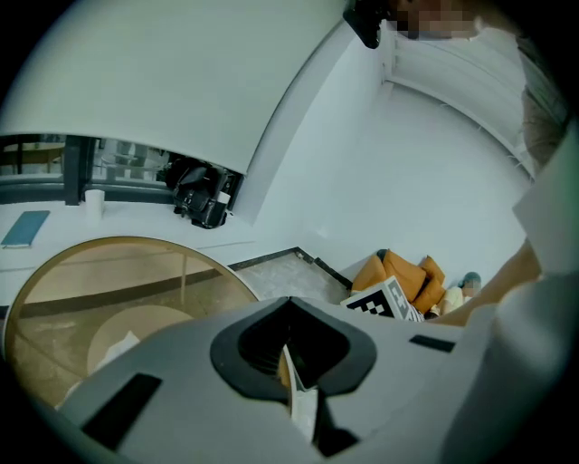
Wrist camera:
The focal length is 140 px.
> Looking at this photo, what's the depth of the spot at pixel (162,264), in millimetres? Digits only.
335
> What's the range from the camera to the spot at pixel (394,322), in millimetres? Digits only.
53
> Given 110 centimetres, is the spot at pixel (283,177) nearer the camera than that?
yes
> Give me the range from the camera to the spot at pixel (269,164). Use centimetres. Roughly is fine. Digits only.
76
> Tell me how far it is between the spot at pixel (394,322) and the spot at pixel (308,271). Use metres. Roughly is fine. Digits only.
1.53
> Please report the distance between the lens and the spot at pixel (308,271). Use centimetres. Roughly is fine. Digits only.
152
